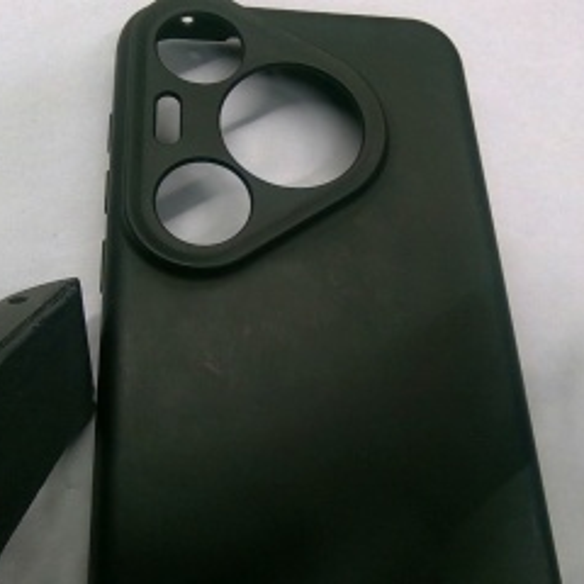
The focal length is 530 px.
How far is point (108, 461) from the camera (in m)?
0.087
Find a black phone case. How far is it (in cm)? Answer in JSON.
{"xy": [315, 456], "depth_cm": 9.1}
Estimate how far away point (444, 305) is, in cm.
10.2
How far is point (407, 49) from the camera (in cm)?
12.0
